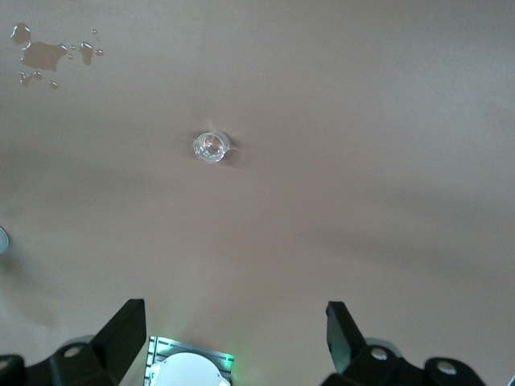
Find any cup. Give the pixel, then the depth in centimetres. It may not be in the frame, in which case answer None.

x=211, y=146, 55 centimetres

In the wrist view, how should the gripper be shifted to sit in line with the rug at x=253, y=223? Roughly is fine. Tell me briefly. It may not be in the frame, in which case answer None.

None

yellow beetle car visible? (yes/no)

No.

